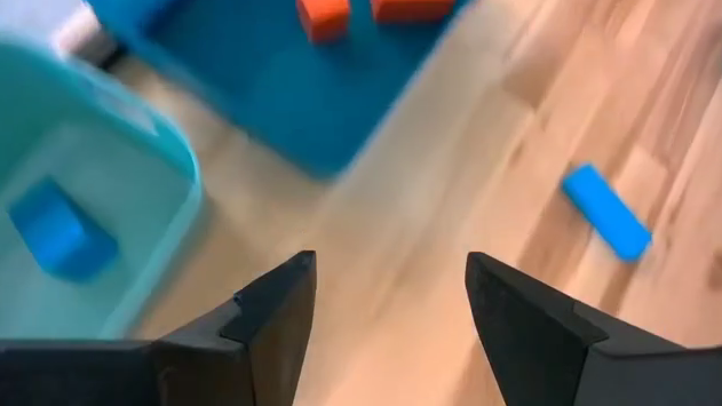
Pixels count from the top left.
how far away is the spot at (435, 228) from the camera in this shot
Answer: around 10.6 inches
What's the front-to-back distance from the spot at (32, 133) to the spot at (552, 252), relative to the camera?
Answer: around 1.9 inches
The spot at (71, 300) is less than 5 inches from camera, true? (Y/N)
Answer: N
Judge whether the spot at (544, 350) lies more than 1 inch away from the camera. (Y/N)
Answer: Y
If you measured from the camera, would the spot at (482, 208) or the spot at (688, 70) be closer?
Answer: the spot at (482, 208)
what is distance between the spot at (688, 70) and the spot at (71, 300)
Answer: around 20.6 inches
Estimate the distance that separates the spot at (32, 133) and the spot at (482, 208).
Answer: around 12.0 inches
